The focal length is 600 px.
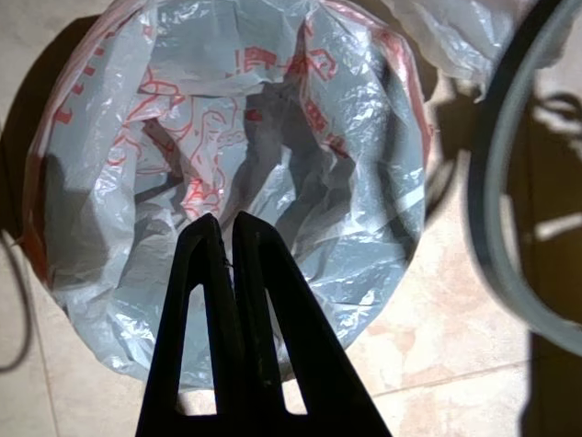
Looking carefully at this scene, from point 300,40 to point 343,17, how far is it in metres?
0.03

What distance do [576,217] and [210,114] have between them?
560 millimetres

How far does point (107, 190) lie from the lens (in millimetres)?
357

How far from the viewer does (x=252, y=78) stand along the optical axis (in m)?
0.43

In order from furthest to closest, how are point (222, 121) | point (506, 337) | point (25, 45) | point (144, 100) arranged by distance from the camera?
point (506, 337) > point (25, 45) > point (222, 121) > point (144, 100)

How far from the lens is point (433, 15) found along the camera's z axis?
62.1 cm

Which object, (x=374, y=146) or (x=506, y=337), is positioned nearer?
(x=374, y=146)

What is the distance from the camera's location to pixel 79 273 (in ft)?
1.12

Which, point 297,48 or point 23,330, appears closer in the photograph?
point 297,48

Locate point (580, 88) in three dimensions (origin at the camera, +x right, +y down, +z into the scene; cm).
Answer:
(34.0, -15.4, 81.5)

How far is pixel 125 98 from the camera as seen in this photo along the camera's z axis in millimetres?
343

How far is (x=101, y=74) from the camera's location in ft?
1.10

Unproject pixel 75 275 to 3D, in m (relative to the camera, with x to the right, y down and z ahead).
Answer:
(-0.129, 0.034, 0.339)

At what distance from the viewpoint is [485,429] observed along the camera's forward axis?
31.82 inches

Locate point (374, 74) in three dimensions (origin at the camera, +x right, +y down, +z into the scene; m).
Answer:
(0.050, -0.091, 0.407)

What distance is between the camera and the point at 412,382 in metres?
0.77

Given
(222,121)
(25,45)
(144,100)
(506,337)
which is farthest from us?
(506,337)

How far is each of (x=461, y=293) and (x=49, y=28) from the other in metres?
0.57

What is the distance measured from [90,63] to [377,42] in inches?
7.17

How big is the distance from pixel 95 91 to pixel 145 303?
0.437 ft

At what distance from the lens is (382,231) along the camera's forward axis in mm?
428

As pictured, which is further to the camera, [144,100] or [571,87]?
[571,87]

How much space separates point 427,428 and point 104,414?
1.329ft
